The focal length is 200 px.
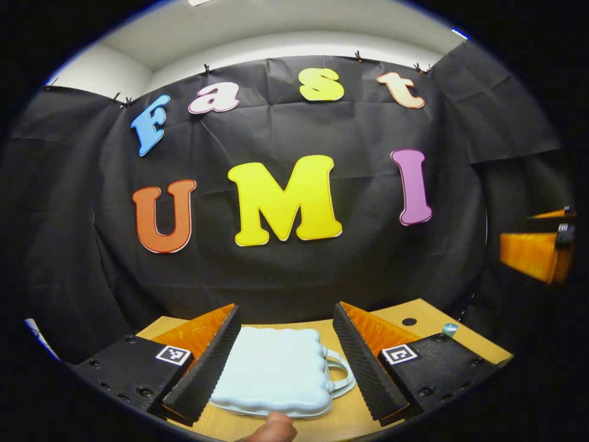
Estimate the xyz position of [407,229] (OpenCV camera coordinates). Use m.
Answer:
(0.390, 0.034, 0.590)

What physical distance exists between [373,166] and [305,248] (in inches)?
14.79

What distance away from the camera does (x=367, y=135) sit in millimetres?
586

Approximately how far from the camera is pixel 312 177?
58.2cm

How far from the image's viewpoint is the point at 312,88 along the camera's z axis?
585mm

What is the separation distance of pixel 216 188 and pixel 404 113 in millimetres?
775

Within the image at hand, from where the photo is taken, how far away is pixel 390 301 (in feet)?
2.00

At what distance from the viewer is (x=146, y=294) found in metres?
0.57

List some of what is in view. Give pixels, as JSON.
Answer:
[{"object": "tabletop", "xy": [354, 417]}, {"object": "suitcase", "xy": [274, 372]}]

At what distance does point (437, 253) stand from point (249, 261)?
684mm

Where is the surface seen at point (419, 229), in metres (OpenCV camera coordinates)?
(0.447, 0.034, 0.590)

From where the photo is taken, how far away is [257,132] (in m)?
0.58

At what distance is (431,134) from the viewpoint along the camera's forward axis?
0.54 m

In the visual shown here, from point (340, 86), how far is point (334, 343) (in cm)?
102.7

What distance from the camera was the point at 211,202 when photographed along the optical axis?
581 mm
